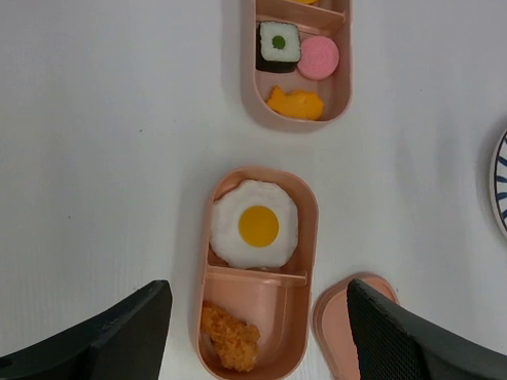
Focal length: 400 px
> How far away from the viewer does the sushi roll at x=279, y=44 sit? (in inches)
It's 15.0 inches away.
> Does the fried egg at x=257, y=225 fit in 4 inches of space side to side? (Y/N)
Y.
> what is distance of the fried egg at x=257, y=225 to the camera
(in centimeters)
That's 38.3 centimeters.
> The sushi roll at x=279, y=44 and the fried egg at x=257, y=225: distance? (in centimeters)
That's roughly 17.4 centimeters.
